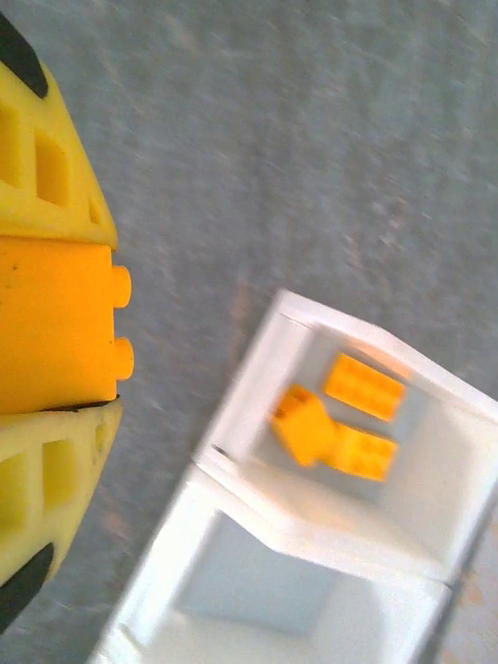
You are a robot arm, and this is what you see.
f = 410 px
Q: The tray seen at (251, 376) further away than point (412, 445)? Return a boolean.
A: false
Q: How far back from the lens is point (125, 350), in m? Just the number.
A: 0.085
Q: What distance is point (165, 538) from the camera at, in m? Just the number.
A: 0.245
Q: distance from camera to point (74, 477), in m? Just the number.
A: 0.069
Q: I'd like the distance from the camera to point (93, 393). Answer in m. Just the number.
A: 0.078
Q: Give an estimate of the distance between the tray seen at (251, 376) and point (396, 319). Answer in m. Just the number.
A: 0.139
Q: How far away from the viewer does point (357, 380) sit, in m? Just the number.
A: 0.297
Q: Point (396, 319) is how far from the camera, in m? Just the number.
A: 0.318
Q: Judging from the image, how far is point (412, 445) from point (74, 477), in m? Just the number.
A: 0.312
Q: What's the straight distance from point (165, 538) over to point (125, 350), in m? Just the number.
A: 0.203
